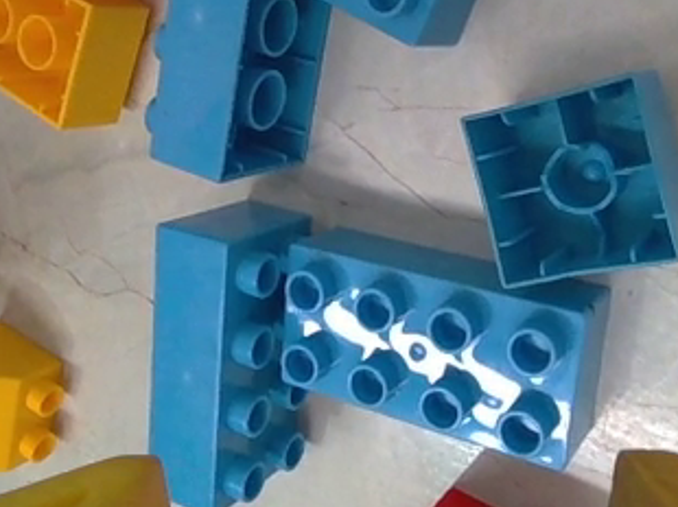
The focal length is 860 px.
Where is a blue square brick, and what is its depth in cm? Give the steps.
Location: (580, 169)
Opposite edges: (560, 95), (606, 270)
Size in the image = √((606 − 560)² + (270 − 95)²) = 181 px
Real size ≈ 3.1 cm
Depth = focal length × real size / size in the image = 860 × 3.1 / 181 = 14.7 cm
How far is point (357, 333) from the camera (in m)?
0.176
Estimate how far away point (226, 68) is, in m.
0.168
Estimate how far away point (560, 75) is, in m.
0.168
